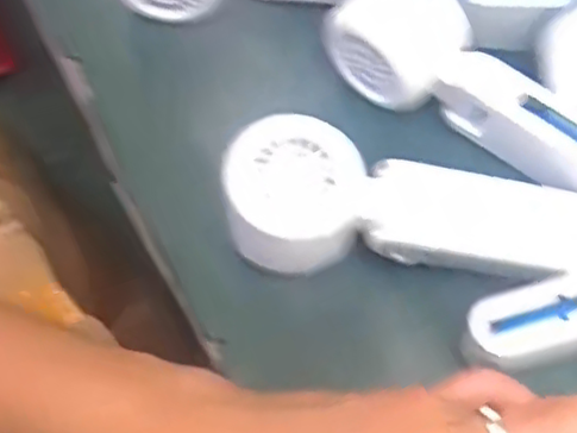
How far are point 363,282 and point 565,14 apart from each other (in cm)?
16.5

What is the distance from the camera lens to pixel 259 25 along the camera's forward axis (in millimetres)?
438

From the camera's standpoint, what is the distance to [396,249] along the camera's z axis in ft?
1.120

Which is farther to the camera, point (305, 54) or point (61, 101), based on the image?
point (61, 101)

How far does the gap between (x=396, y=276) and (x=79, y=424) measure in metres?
0.147

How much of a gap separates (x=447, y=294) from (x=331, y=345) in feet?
0.206

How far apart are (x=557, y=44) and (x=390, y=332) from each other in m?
0.163

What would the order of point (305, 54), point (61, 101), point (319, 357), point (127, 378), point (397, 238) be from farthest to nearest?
1. point (61, 101)
2. point (305, 54)
3. point (319, 357)
4. point (397, 238)
5. point (127, 378)

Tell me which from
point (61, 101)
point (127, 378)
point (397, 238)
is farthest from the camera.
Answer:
point (61, 101)

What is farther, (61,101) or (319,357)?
(61,101)

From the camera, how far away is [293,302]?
1.204ft

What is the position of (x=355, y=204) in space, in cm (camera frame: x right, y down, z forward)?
(2.9, -0.5, 33.7)

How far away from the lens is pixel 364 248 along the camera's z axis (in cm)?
34.5

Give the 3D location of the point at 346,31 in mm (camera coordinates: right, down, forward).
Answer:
(28, -88, 373)

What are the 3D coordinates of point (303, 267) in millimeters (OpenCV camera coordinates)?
(7, 23, 355)

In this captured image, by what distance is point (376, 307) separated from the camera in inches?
14.20

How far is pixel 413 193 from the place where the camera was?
354 millimetres

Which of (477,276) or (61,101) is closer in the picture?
(477,276)

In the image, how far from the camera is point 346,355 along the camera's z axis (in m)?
0.374

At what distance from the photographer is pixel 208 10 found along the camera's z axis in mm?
418

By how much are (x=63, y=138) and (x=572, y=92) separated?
38.82 inches

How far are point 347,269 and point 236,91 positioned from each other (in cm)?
17.2

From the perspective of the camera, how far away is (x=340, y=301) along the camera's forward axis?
14.26 inches
